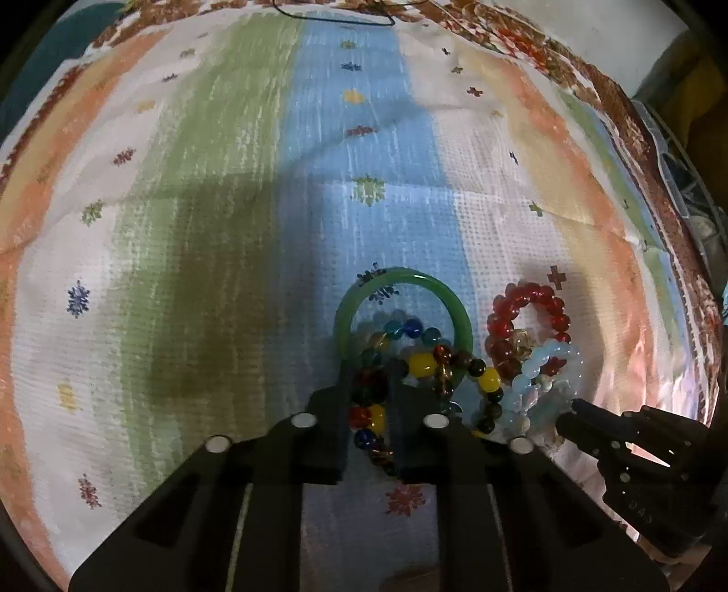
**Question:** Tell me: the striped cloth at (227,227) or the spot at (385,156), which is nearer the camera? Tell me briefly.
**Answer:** The striped cloth at (227,227), by the look of it.

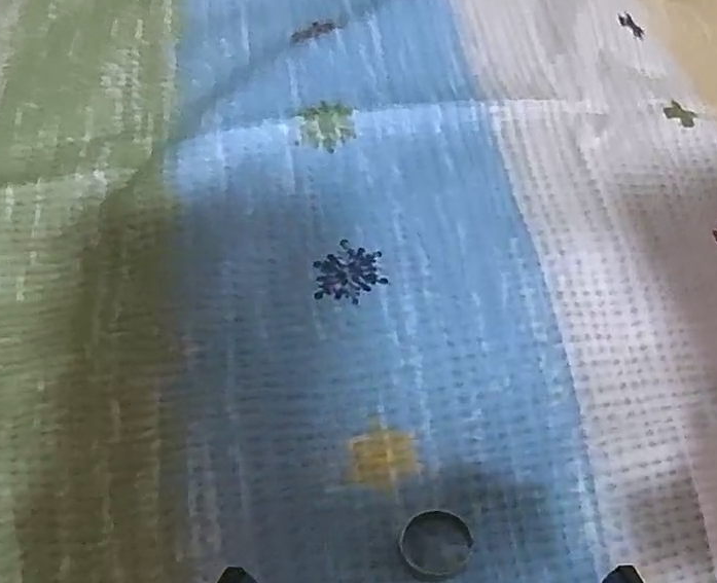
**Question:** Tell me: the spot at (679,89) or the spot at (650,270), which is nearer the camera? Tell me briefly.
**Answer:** The spot at (650,270), by the look of it.

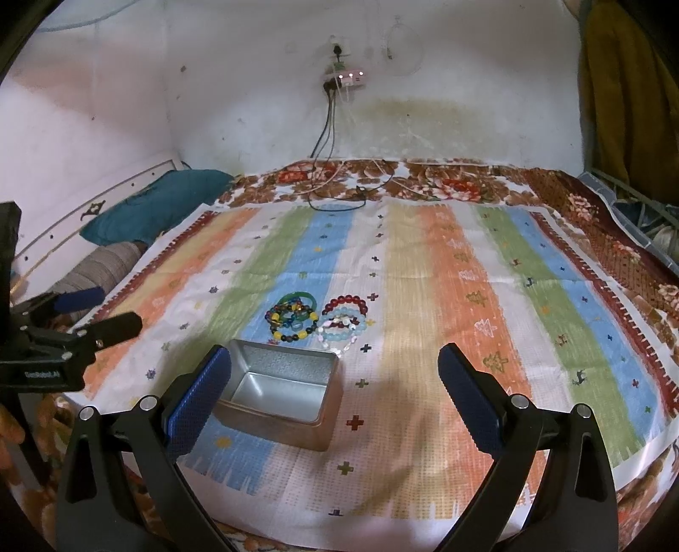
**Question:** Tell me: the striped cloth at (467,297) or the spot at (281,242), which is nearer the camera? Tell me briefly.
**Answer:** The striped cloth at (467,297), by the look of it.

